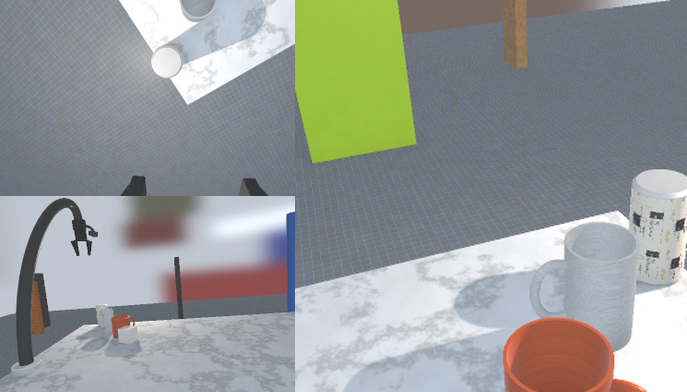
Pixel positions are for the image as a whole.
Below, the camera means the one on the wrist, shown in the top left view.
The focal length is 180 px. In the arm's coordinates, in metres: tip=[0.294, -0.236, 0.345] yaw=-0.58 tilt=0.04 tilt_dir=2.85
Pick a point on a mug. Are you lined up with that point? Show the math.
Mug: pixel (198, 3)
Going straight down, the gripper lands at: (189, 71)
Gap right in the image ≈ 0.016 m
Gap up in the image ≈ 0.156 m
Image right, in the arm's axes = (cos(yaw), sin(yaw)) = (cos(-0.58), sin(-0.58)) = (0.836, -0.548)
Image up, in the arm's axes = (-sin(yaw), cos(yaw)) = (0.548, 0.836)
Move = gap right × image right + gap up × image up = 0.016 × (0.836, -0.548) + 0.156 × (0.548, 0.836) = (0.099, 0.122) m
Goal = tip + move = (0.294, -0.236) + (0.099, 0.122) = (0.393, -0.114) m
Length of the move = √(0.099² + 0.122²) = 0.157 m
Lined up (within 0.02 m)? 0.157 ≥ 0.02, so no
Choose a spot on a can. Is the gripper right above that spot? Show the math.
Can: pixel (168, 60)
Going straight down, the gripper lands at: (189, 71)
Gap right in the image ≈ -0.045 m
Gap up in the image ≈ 0.043 m
Image right, in the arm's axes = (cos(yaw), sin(yaw)) = (cos(-0.58), sin(-0.58)) = (0.836, -0.548)
Image up, in the arm's axes = (-sin(yaw), cos(yaw)) = (0.548, 0.836)
Move = gap right × image right + gap up × image up = -0.045 × (0.836, -0.548) + 0.043 × (0.548, 0.836) = (-0.014, 0.061) m
Goal = tip + move = (0.294, -0.236) + (-0.014, 0.061) = (0.280, -0.175) m
Length of the move = √((-0.014)² + 0.061²) = 0.063 m
Lined up (within 0.02 m)? 0.063 ≥ 0.02, so no
